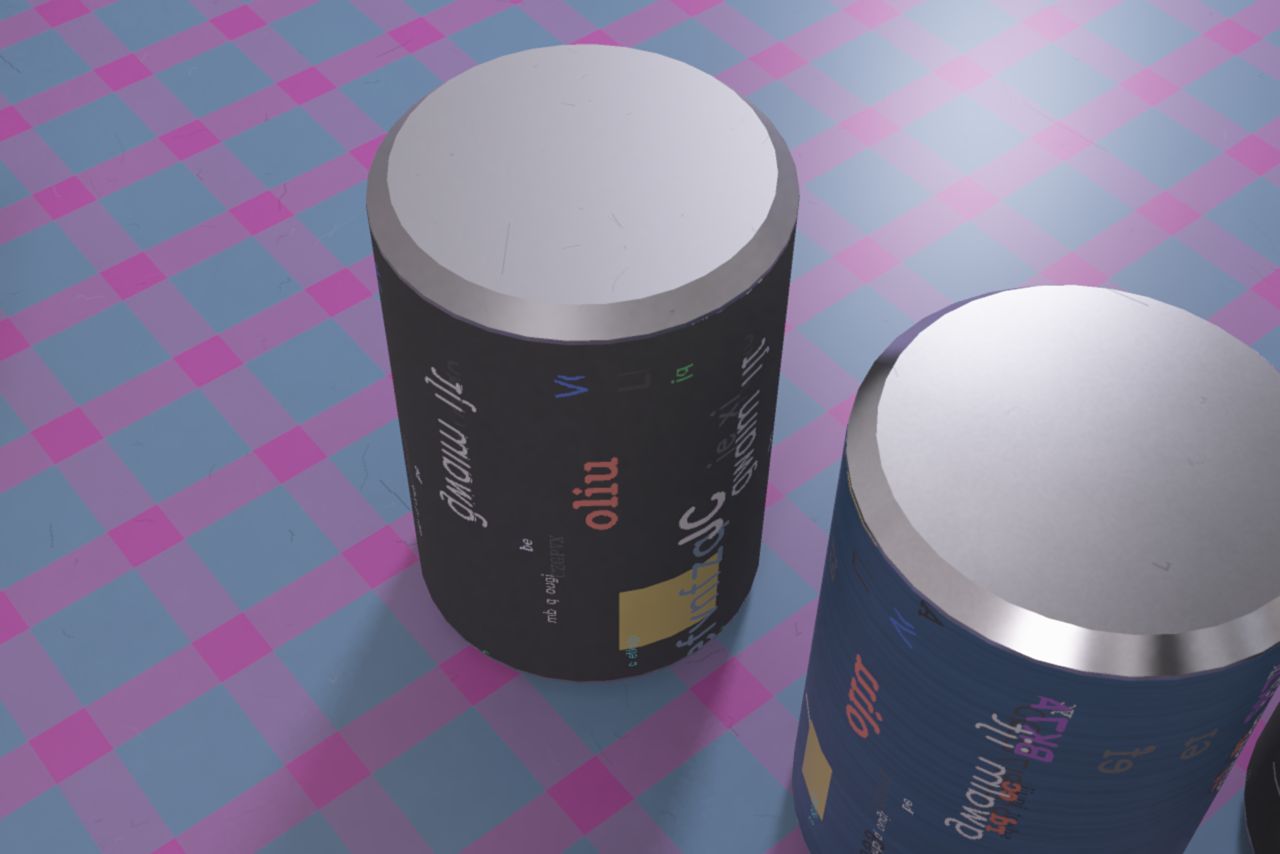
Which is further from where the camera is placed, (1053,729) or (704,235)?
(704,235)

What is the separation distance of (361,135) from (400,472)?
0.389 feet

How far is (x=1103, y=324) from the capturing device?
264 mm

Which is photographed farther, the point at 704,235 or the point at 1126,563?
the point at 704,235

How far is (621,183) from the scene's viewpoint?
11.17 inches

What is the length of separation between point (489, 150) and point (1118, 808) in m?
0.147

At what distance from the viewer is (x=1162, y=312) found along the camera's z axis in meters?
0.266

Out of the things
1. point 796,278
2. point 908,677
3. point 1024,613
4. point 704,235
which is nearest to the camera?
point 1024,613

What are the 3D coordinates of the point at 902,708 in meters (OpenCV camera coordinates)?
(0.040, 0.043, 0.257)

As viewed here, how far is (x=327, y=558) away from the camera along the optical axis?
0.368m

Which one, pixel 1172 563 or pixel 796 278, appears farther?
pixel 796 278

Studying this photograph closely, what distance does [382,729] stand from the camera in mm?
341

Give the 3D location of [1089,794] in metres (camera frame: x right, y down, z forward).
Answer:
(0.067, 0.055, 0.252)

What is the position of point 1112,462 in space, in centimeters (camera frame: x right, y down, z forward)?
(6.9, 0.5, 24.6)

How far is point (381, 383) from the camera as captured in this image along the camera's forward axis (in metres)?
0.401

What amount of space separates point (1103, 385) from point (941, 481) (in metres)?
0.033

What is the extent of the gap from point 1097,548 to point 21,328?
0.280 meters

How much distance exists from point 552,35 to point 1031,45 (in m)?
0.138

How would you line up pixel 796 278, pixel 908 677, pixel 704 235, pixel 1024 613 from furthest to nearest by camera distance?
pixel 796 278, pixel 704 235, pixel 908 677, pixel 1024 613

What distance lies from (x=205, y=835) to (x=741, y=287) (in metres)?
0.152

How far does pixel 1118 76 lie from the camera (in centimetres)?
47.9

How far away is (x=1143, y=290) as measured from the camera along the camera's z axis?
1.390 ft

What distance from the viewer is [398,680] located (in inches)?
13.72
